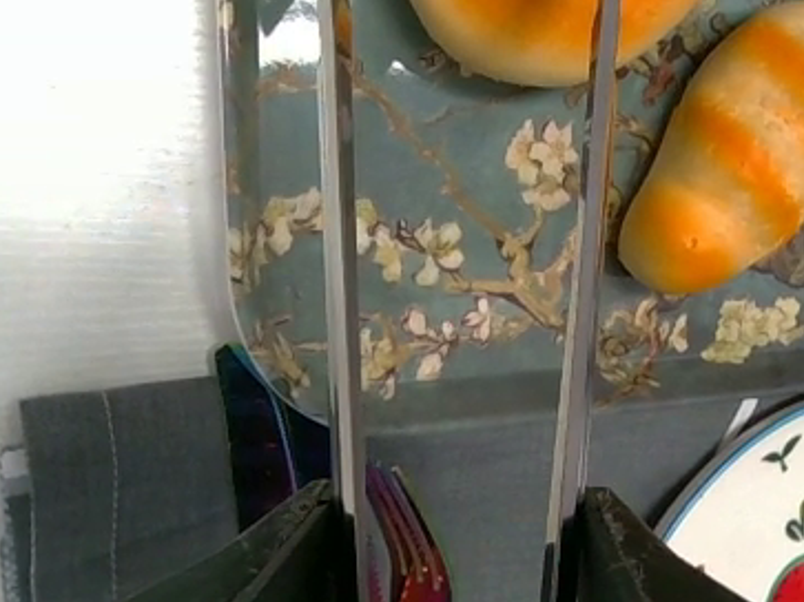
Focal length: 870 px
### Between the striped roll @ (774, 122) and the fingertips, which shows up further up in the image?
The striped roll @ (774, 122).

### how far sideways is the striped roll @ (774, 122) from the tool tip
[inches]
3.3 in right.

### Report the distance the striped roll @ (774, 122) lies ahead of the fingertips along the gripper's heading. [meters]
About 0.137 m.

